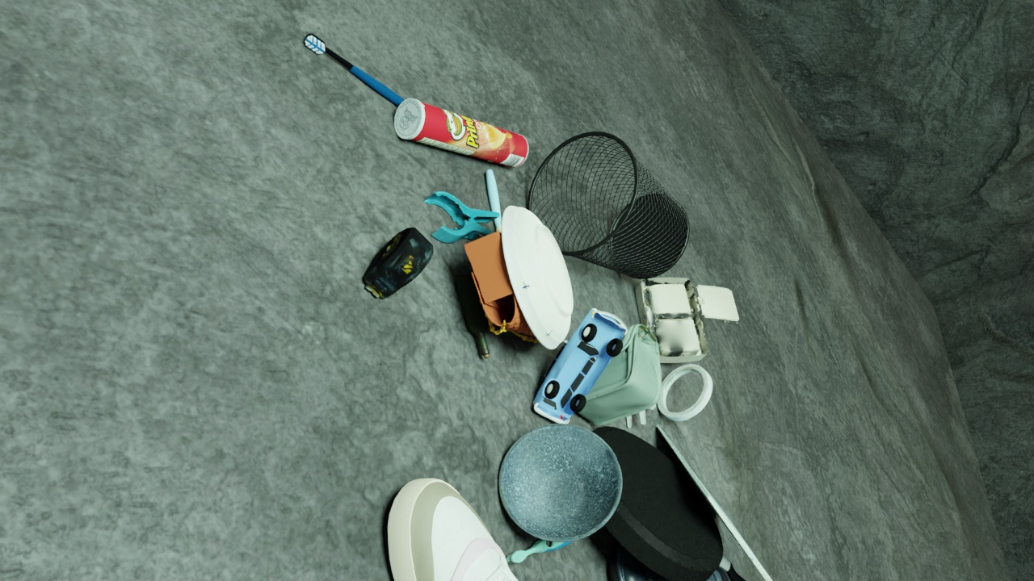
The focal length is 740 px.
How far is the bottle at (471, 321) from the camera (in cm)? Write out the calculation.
Opposite edges: (459, 274), (488, 357)
True size across the view ≈ 10.7 cm
Apparent size = sqrt((488 - 459)^2 + (357 - 274)^2) = 88 px
Depth = focal length * true size / apparent size = 740 * 10.7 / 88 = 90.0 cm
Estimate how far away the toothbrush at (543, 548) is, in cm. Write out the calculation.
Opposite edges: (509, 562), (568, 541)
True size across the view ≈ 7.1 cm
Apparent size = sqrt((568 - 509)^2 + (562 - 541)^2) = 63 px
Depth = focal length * true size / apparent size = 740 * 7.1 / 63 = 83.4 cm
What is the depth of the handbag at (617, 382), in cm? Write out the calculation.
Opposite edges: (652, 334), (594, 425)
True size across the view ≈ 14.2 cm
Apparent size = sqrt((652 - 594)^2 + (425 - 334)^2) = 108 px
Depth = focal length * true size / apparent size = 740 * 14.2 / 108 = 97.3 cm
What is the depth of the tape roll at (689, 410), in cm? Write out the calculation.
Opposite edges: (684, 364), (684, 421)
True size across the view ≈ 8.7 cm
Apparent size = 421 - 364 = 57 px
Depth = focal length * true size / apparent size = 740 * 8.7 / 57 = 112.9 cm
